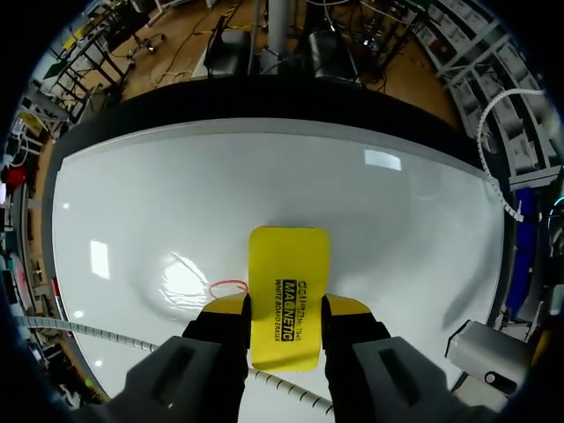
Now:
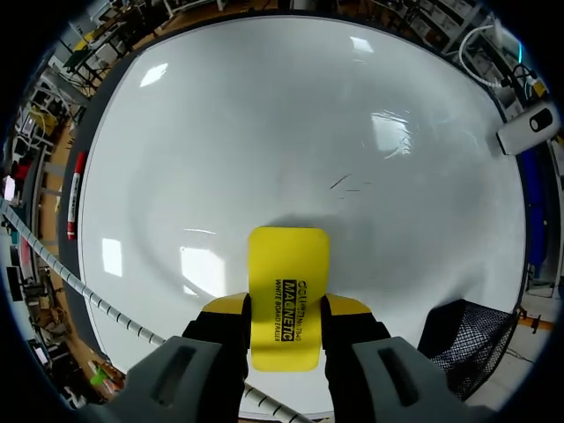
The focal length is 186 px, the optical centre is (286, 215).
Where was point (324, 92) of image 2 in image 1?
hidden
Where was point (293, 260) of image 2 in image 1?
moved
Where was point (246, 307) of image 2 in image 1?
on the gripper
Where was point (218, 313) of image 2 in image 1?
on the gripper
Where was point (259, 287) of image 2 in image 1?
moved
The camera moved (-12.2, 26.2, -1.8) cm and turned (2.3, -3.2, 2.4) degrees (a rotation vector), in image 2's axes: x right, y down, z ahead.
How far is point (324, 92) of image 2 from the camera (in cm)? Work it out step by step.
Same point in image 1: hidden, so can't triangulate
Estimated depth ≈ 15.4 cm
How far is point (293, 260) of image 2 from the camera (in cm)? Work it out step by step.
Same point in image 1: it moved, so can't triangulate
Estimated depth ≈ 9.9 cm
